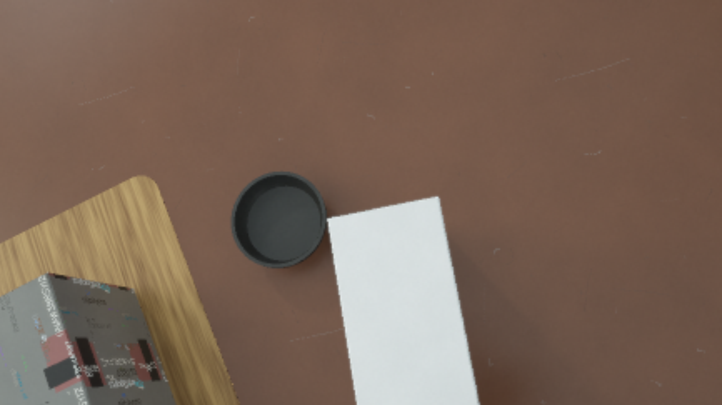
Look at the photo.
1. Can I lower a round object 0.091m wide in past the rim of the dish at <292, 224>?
no
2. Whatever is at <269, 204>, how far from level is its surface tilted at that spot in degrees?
about 0°
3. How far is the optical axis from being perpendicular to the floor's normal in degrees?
about 74°
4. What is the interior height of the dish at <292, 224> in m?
about 0.012m
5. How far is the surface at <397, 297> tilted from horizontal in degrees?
about 0°
